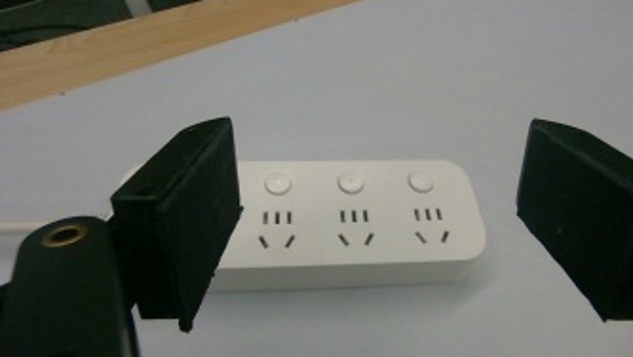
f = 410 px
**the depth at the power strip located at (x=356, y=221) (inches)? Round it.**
It's 9 in away.

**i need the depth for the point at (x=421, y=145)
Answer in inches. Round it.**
Close to 12 in.

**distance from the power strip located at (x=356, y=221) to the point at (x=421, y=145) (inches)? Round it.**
Estimated: 4 in.

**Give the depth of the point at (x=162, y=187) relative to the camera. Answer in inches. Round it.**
Estimated at 3 in.

